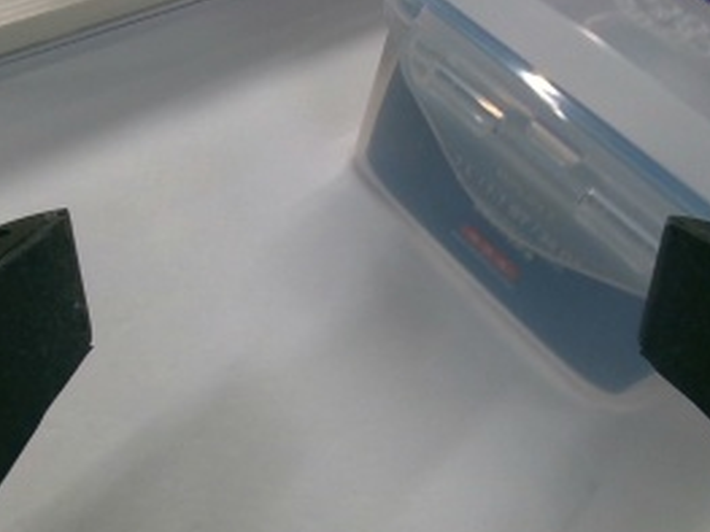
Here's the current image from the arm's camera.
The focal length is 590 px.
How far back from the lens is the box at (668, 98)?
13.1 cm
